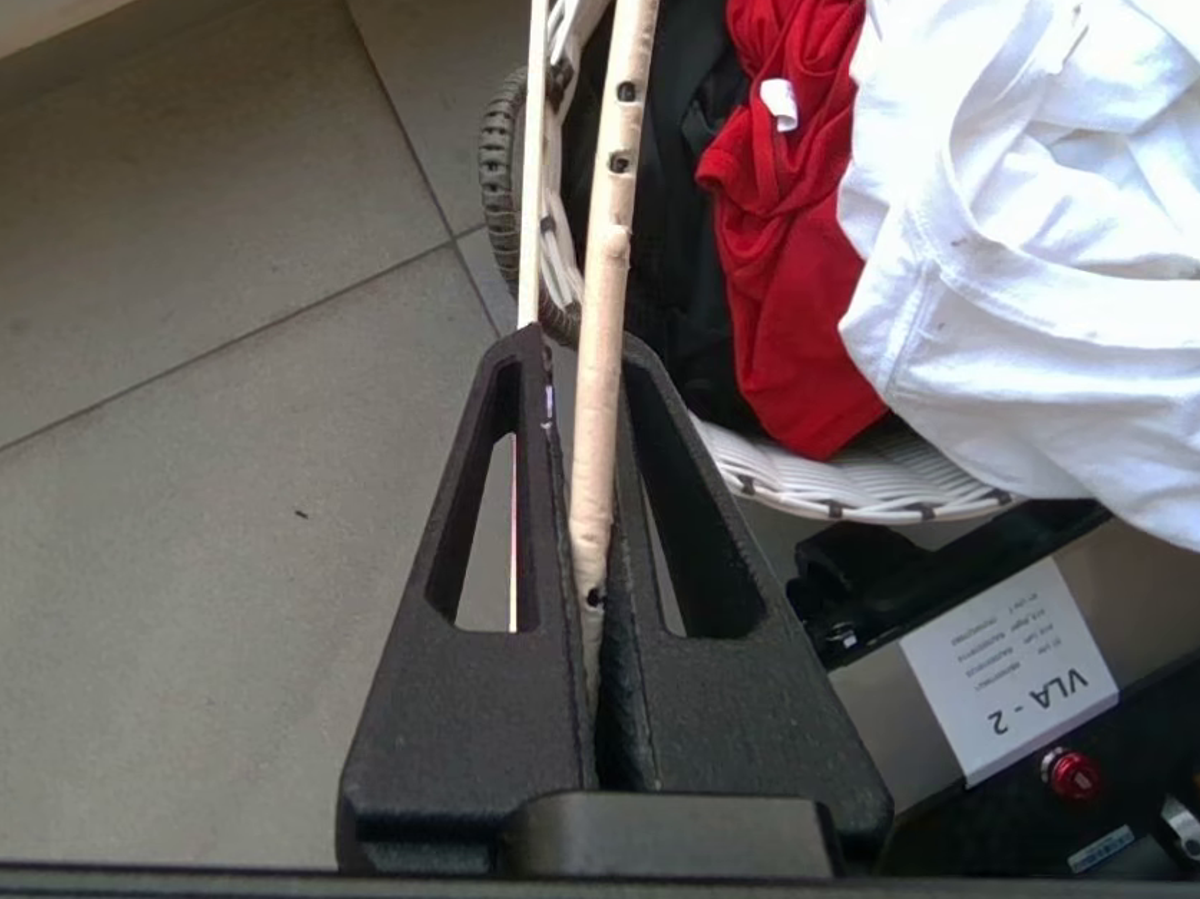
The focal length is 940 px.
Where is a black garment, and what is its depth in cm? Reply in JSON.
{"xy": [694, 79], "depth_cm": 44.4}
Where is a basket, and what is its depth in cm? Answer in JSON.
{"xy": [892, 485], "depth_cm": 45.7}
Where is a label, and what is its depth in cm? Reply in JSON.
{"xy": [1007, 664], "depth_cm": 52.0}
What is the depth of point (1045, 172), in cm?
33.9
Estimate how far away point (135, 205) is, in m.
0.73
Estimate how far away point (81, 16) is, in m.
0.65
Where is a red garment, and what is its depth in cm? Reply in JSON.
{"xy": [772, 172], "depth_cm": 42.1}
